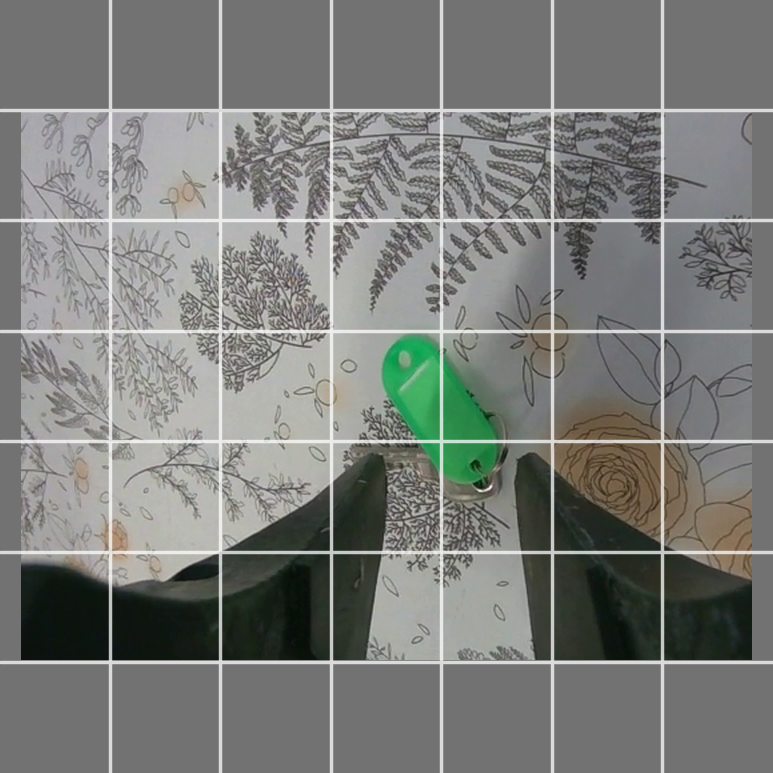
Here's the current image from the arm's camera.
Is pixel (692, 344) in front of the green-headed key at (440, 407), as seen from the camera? yes
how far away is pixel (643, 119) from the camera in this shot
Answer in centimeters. roughly 13.1 centimetres
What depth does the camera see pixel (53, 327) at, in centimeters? roughly 29.2 centimetres
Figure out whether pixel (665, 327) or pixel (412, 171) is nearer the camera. pixel (665, 327)
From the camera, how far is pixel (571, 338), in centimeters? roughly 14.8 centimetres
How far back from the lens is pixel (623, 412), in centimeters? roughly 14.2 centimetres
